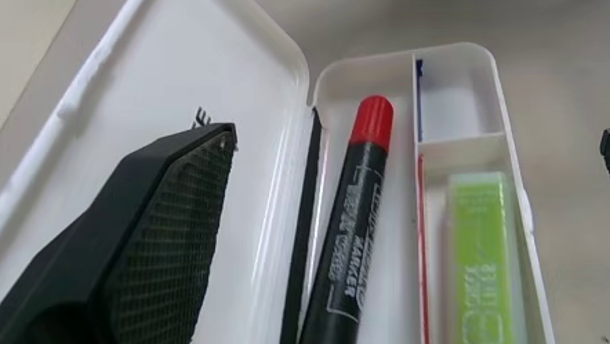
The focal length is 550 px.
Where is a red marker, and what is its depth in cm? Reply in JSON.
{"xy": [327, 341], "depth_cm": 16.9}
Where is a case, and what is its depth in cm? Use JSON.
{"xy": [189, 53], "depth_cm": 19.2}
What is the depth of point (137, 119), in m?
0.158
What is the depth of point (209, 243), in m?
0.088
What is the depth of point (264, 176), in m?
0.213
